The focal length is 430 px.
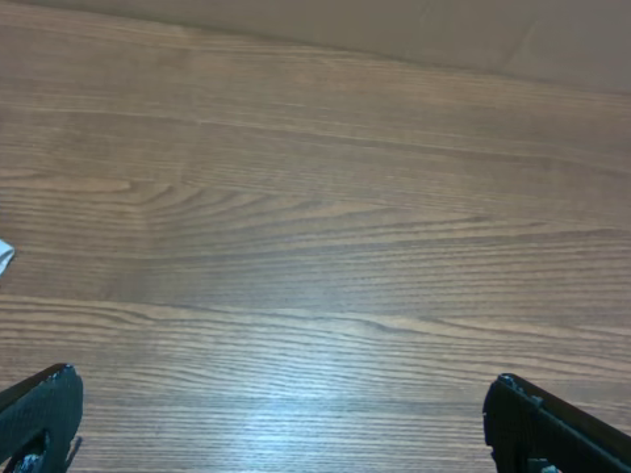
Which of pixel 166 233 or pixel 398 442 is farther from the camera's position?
pixel 166 233

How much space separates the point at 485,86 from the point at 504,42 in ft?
0.186

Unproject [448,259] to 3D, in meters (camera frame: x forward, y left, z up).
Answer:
(0.434, -0.132, -0.023)

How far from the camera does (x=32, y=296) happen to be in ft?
1.055

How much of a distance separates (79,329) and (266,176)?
0.726 feet

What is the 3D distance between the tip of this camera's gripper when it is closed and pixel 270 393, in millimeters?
250

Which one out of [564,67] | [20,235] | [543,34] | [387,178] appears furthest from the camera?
[564,67]

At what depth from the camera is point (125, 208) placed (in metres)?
0.380

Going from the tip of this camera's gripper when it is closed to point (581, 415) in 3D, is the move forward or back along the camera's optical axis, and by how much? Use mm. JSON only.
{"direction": "back", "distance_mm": 21}

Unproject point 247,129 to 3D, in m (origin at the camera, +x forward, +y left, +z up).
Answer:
(0.463, 0.074, 0.117)

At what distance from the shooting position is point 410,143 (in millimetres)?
508

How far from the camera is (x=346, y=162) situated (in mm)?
471

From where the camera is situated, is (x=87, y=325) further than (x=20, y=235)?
No

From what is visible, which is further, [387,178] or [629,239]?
[629,239]

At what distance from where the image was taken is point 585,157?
0.569 m

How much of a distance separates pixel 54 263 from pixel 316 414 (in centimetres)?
24.5

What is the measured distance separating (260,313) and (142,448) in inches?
5.21

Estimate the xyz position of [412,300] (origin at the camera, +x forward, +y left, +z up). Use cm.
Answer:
(40.0, -8.8, -5.9)

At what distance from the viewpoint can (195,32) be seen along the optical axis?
529 millimetres

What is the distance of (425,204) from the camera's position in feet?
1.523

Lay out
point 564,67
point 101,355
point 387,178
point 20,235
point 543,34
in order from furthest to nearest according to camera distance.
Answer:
point 564,67
point 543,34
point 387,178
point 20,235
point 101,355

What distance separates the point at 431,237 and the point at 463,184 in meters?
0.090

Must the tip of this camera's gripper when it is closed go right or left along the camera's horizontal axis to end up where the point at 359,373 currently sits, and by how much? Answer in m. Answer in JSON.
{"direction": "right", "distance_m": 0.043}

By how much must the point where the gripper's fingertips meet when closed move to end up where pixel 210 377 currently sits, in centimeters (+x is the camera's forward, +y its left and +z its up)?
(22.8, 7.3, -7.5)

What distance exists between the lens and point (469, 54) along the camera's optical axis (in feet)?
1.945

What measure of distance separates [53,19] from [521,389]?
608mm

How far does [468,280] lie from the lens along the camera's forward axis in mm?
426
